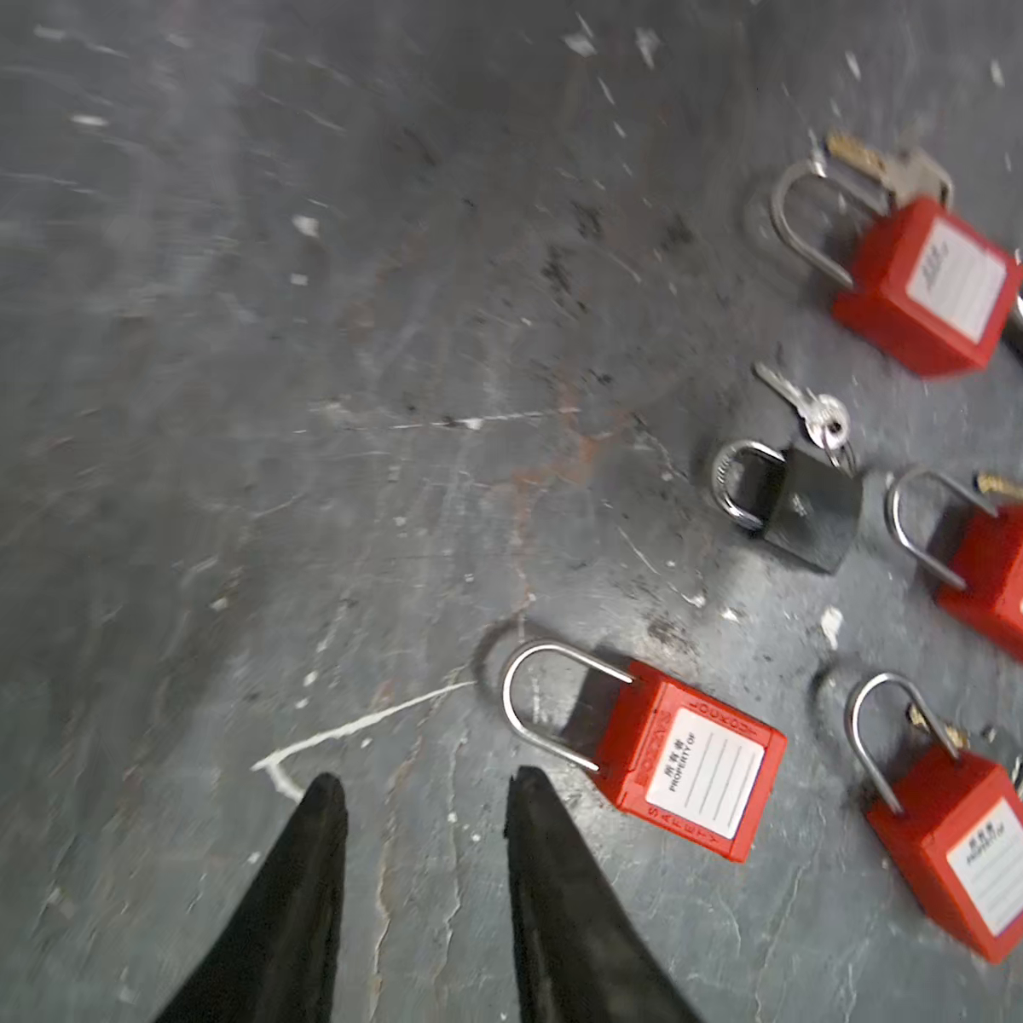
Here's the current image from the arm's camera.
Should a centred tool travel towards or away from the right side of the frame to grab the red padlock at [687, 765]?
Towards
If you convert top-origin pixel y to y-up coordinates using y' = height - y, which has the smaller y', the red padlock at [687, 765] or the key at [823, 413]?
The red padlock
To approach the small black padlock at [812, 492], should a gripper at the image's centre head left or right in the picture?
Right
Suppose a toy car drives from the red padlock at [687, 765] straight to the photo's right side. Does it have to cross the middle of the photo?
No
